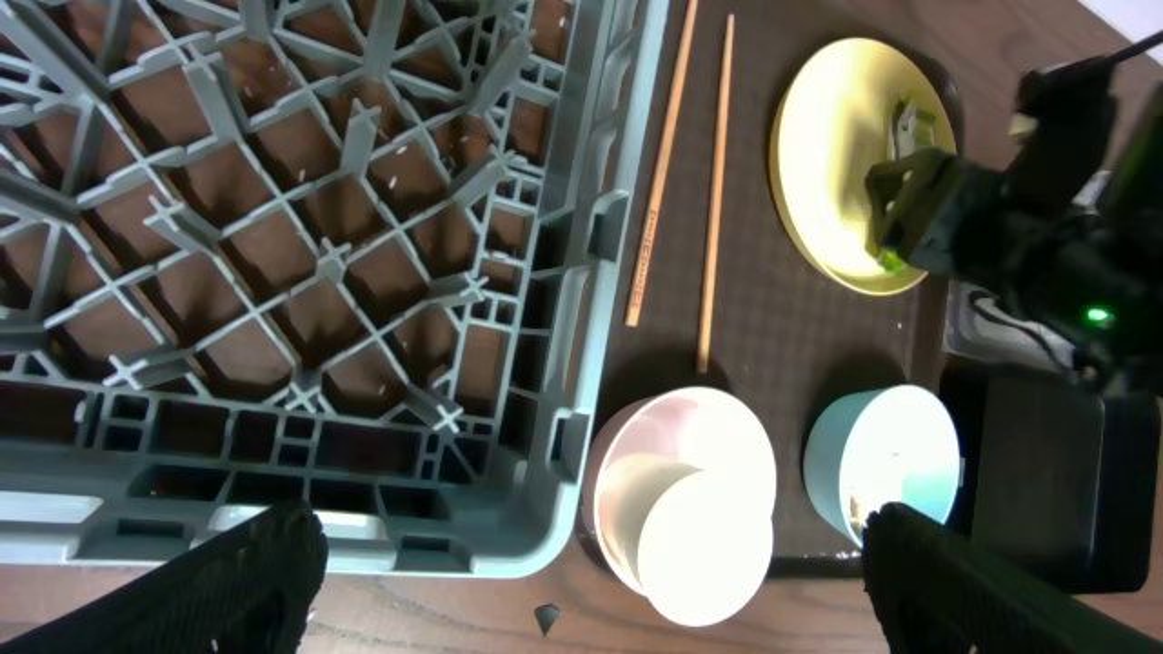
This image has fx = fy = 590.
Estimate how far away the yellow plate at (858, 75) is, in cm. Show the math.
Real span: about 17.3 cm
Edge pixels: (830, 276), (886, 46)
Span in pixels = sqrt((886 - 830)^2 + (276 - 46)^2) = 237 px
Distance = focal length * real span / span in pixels = 590 * 17.3 / 237 = 43.1 cm
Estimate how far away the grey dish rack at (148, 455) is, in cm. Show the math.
Real span: about 24.7 cm
Edge pixels: (26, 288), (615, 288)
Span in pixels = 615 - 26 = 589 px
Distance = focal length * real span / span in pixels = 590 * 24.7 / 589 = 24.7 cm
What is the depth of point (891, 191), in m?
0.395
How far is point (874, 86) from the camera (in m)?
0.434
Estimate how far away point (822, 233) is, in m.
0.423
